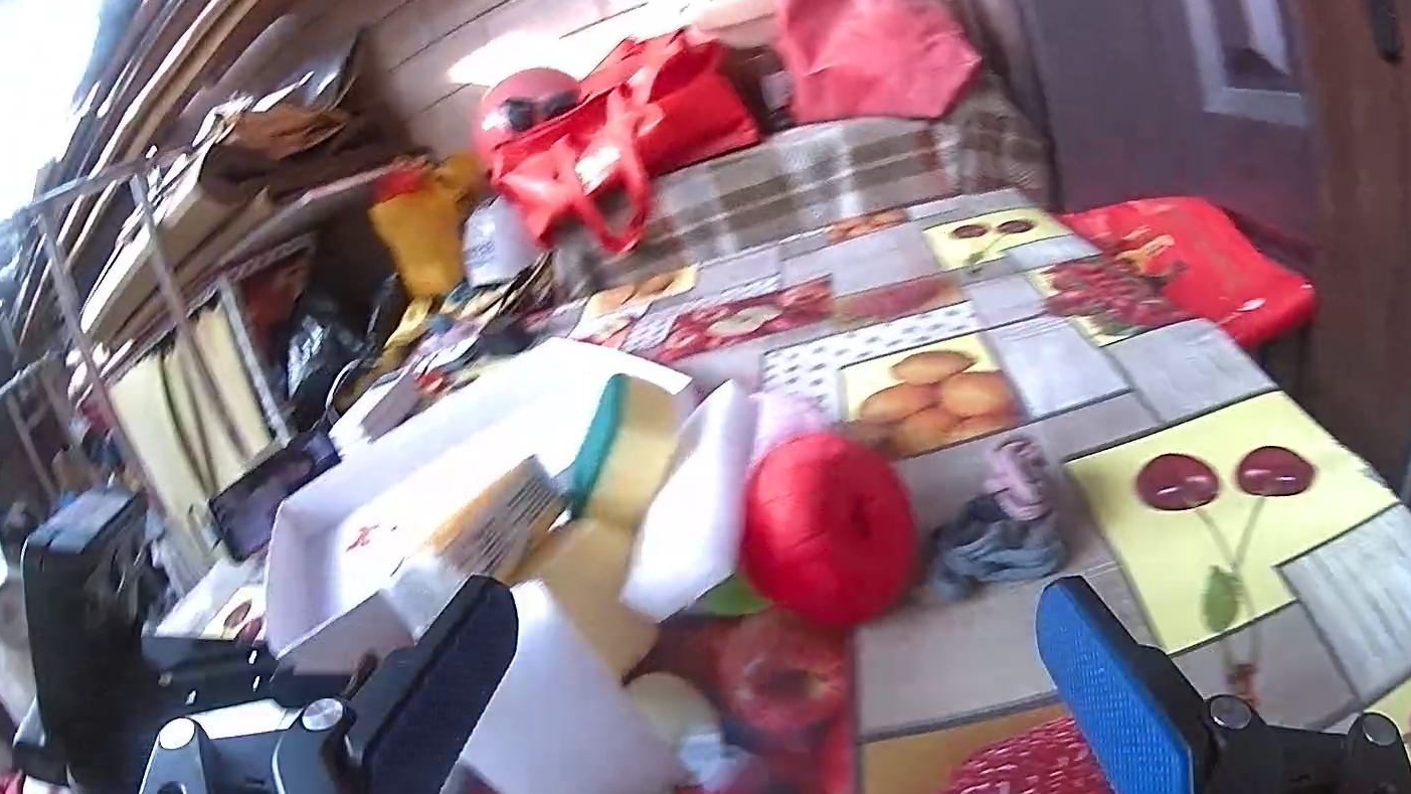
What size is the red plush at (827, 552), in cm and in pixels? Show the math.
Physical size: about 6.7 cm
Endpoints: (822, 625), (836, 435)
Size in pixels = sqrt((836 - 822)^2 + (625 - 435)^2) = 191 px
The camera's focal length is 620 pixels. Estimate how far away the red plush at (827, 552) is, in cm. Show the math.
Depth = focal length * physical size / size in pixels = 620 * 6.7 / 191 = 21.7 cm
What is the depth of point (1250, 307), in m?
0.48
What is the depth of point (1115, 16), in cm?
61.8
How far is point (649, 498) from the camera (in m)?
0.23
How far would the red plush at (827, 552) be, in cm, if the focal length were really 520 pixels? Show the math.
Depth = focal length * physical size / size in pixels = 520 * 6.7 / 191 = 18.2 cm
